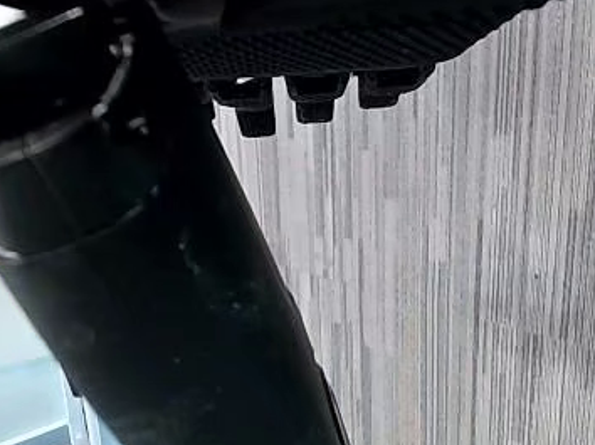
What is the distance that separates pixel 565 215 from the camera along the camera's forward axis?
2.116 feet

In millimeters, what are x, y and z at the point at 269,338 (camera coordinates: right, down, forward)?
(-4, 16, 70)

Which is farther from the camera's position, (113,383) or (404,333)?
(404,333)

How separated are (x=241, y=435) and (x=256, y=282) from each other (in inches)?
0.91

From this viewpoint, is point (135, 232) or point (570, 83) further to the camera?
point (570, 83)

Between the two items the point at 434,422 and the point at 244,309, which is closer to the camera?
the point at 244,309

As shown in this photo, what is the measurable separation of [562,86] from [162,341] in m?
0.684

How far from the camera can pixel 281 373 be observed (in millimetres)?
73

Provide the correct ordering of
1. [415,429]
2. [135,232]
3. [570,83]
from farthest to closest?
[415,429] → [570,83] → [135,232]

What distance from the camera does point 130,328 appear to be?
0.199ft

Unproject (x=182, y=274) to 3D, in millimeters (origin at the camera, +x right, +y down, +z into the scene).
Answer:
(-14, 6, 61)

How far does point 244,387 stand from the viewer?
0.227ft

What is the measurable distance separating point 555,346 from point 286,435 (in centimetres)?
69.1

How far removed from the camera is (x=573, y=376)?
2.140 ft

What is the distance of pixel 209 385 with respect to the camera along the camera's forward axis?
0.067 metres

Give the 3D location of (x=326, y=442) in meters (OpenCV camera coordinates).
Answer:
(0.005, 0.036, 0.082)

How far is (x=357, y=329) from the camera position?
983 millimetres

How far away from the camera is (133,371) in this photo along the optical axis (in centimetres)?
6.3

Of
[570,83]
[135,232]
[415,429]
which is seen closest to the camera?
[135,232]

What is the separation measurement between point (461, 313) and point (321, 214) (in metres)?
0.359

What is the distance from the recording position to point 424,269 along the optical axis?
32.68 inches

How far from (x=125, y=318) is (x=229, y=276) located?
0.014 m

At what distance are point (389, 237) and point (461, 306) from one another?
175 millimetres
